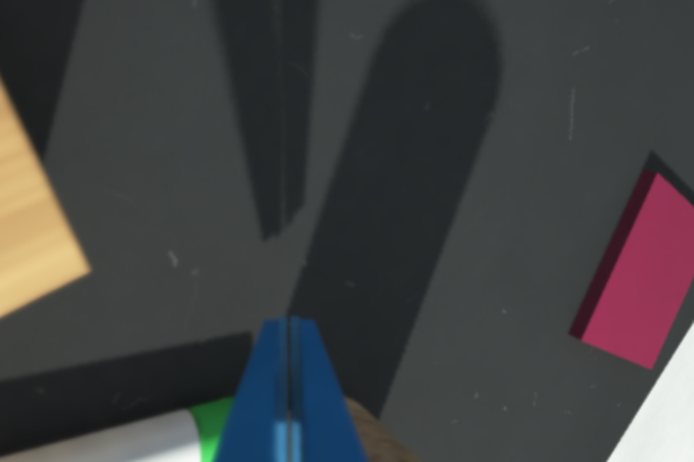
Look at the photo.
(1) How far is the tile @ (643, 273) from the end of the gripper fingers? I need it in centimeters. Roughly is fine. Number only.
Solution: 16
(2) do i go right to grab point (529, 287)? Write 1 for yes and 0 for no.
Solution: 1
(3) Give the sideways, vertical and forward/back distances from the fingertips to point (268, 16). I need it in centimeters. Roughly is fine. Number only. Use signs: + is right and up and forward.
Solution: 0, 6, 2
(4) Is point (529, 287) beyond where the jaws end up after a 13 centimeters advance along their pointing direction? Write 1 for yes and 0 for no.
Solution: 0
